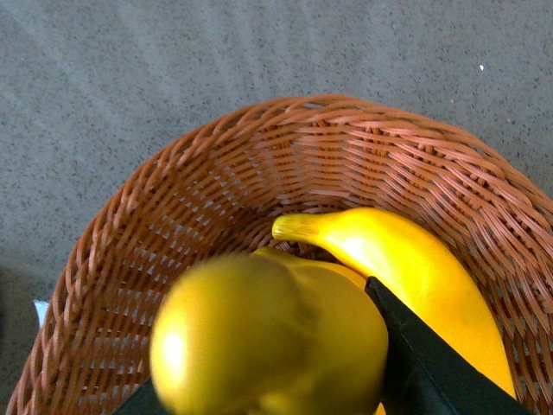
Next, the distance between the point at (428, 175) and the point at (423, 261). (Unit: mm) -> 44 millimeters
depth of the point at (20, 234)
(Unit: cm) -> 24.5 centimeters
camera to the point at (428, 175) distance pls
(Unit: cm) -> 16.8 centimeters
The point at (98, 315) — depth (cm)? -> 16.3 centimeters
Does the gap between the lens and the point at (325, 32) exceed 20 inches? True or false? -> False
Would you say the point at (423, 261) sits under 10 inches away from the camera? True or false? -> True
